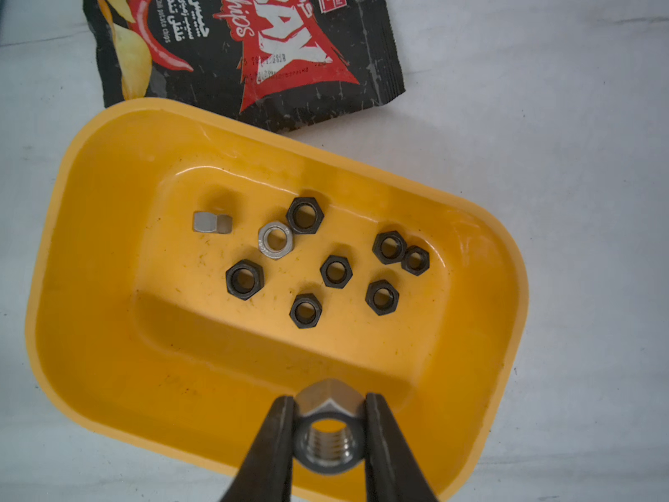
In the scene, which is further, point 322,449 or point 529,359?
point 529,359

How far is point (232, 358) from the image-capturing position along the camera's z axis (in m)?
0.207

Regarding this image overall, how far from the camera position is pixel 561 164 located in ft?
0.676

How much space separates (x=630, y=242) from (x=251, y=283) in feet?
0.920

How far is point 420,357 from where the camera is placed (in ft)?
0.687

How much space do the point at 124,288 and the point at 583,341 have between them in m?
0.338

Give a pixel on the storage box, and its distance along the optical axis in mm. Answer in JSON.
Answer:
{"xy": [90, 348], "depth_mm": 166}

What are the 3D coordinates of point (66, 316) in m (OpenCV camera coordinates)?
(-0.149, 0.034, 0.153)

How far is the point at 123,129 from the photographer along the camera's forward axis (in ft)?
0.466

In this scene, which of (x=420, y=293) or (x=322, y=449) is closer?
(x=322, y=449)

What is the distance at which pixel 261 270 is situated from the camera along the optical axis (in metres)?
0.197

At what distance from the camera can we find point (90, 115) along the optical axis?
0.197m

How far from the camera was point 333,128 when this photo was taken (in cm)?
20.1

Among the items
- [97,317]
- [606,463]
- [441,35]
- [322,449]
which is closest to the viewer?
[322,449]

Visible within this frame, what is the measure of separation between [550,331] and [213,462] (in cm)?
24.1

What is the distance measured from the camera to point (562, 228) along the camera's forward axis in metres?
0.209

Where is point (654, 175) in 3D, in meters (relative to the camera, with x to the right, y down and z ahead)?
(0.233, -0.051, 0.209)

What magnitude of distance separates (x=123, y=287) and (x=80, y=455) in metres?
0.133

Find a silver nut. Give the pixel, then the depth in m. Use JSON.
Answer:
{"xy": [328, 438], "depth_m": 0.089}
